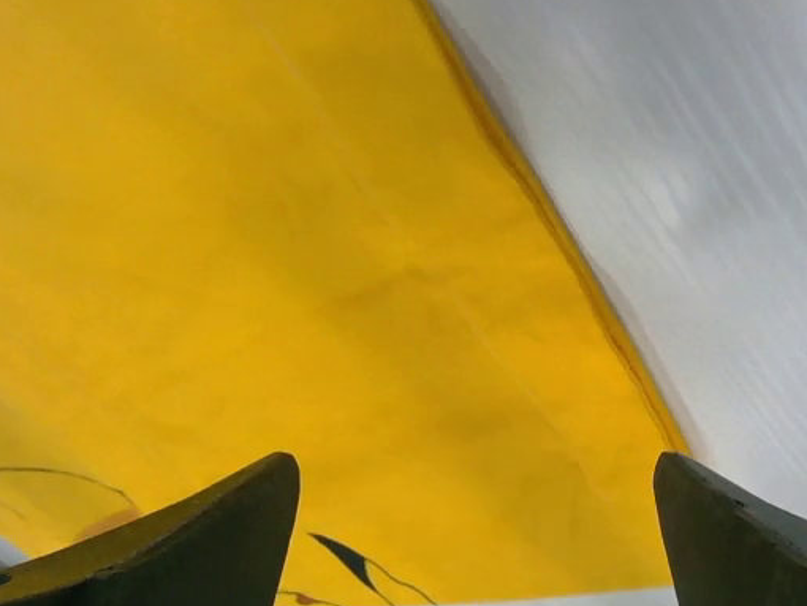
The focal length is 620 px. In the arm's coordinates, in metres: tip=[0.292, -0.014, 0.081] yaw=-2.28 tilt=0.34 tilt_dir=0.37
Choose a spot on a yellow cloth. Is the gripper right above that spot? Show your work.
Yellow cloth: at (266, 242)
Spot straight below the gripper: (540, 305)
Gap right in the picture ≈ -0.096 m
Gap up in the picture ≈ 0.006 m
Picture right, in the arm's axes = (cos(yaw), sin(yaw)) = (cos(-2.28), sin(-2.28)) = (-0.651, -0.759)
Picture up, in the arm's axes = (-sin(yaw), cos(yaw)) = (0.759, -0.651)
Move = gap right × picture right + gap up × picture up = -0.096 × (-0.651, -0.759) + 0.006 × (0.759, -0.651) = (0.067, 0.069) m
Goal = tip + move = (0.292, -0.014) + (0.067, 0.069) = (0.359, 0.055) m
Distance to move = √(0.067² + 0.069²) = 0.096 m
Lined up (within 0.02 m)? 0.096 ≥ 0.02, so no
